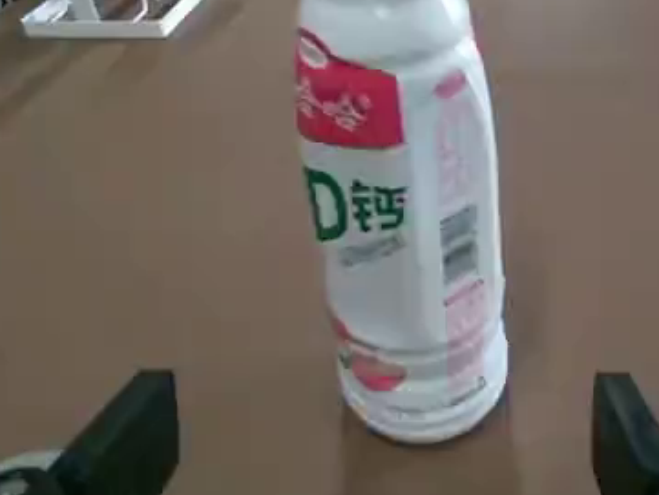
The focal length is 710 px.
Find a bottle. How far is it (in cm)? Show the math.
Pixel: (391, 161)
Endpoints: (301, 164), (494, 138)
Apparent span = √((494 − 301)² + (164 − 138)²) = 195 px
Real span ≈ 5.7 cm
Distance = focal length × real span / apparent span = 710 × 5.7 / 195 = 20.8 cm
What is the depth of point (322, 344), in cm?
30.9
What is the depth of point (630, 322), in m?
0.31
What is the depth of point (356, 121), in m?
0.19
